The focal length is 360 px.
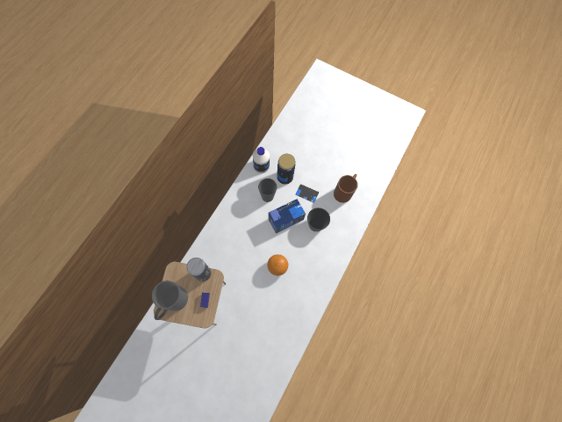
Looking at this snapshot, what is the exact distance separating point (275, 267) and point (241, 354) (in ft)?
1.082

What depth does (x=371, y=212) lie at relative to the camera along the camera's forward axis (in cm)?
147.5

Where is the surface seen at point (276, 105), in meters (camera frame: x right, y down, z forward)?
(-0.036, -0.785, 2.683)

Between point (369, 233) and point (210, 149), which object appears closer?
point (210, 149)

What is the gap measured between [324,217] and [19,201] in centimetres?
212.0

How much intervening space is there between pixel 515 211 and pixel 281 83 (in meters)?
1.915

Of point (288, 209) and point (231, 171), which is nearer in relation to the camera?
point (288, 209)

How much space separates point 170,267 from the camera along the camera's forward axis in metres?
1.167

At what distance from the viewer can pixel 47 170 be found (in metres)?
2.446

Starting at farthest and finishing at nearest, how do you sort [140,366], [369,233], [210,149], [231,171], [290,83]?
1. [290,83]
2. [369,233]
3. [231,171]
4. [210,149]
5. [140,366]

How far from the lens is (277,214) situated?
137.2cm

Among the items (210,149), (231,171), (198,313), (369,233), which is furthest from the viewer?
(369,233)

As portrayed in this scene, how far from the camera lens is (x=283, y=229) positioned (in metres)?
1.432

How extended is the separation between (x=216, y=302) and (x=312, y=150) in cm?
77.3

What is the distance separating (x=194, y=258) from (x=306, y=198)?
1.964ft

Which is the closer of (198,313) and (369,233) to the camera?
(198,313)

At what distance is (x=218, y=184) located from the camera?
6.828 feet

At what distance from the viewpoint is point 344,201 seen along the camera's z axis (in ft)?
4.828

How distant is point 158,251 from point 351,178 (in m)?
1.010

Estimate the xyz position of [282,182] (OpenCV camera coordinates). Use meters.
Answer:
(0.005, -0.118, 1.482)

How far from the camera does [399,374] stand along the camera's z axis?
2.108 metres

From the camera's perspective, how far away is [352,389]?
6.798 ft

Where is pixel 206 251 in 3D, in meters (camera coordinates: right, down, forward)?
(-0.289, 0.159, 1.395)
